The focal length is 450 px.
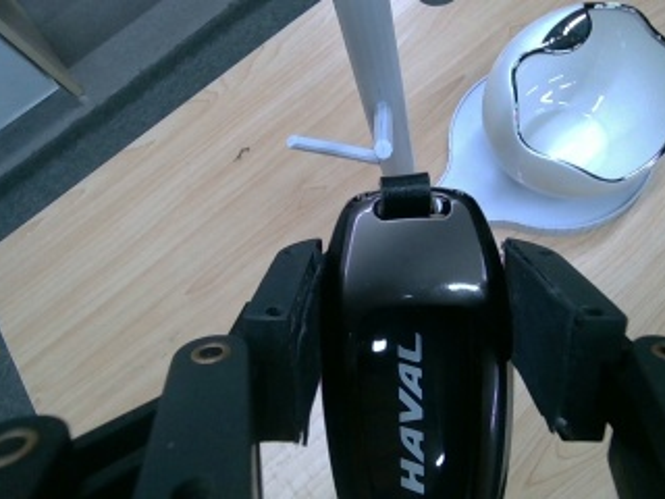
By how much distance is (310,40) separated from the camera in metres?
0.480

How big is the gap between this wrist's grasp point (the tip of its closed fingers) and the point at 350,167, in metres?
0.315

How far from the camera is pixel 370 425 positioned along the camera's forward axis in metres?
0.092

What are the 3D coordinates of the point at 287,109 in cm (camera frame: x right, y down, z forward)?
(-4.4, -14.0, 45.6)

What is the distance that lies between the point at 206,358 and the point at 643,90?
0.377 m

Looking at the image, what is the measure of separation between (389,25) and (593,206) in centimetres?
26.1

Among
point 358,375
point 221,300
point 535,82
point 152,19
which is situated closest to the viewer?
point 358,375

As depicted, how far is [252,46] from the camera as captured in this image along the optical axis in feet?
4.361

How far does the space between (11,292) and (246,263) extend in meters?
0.237

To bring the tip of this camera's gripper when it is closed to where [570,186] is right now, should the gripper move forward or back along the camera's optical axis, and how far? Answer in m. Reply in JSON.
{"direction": "forward", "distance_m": 0.182}

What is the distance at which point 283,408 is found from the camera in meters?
0.077

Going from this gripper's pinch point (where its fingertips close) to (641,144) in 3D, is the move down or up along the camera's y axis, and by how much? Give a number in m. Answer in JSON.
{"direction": "up", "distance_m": 0.085}

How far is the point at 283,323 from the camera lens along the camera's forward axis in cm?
7.3

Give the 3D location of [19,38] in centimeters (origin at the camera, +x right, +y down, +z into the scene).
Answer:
(-81.0, -55.0, 123.6)

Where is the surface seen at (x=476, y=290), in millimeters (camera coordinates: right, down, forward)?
(29, 8, 90)

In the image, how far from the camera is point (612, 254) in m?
0.336

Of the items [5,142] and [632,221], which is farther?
[5,142]

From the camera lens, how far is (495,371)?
8.9 cm

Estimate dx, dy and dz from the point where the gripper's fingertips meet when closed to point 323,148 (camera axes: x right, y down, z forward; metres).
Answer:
(-0.023, -0.062, 0.133)

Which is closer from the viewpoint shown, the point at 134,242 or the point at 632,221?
the point at 632,221

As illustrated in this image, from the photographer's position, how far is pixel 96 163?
1.303m

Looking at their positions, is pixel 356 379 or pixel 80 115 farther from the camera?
pixel 80 115

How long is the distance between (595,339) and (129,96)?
59.37 inches

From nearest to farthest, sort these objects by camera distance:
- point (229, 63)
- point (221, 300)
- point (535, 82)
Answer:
point (535, 82)
point (221, 300)
point (229, 63)

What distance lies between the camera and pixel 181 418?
0.190 feet

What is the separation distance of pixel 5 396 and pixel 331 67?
1139 mm

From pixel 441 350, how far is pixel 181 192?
404 millimetres
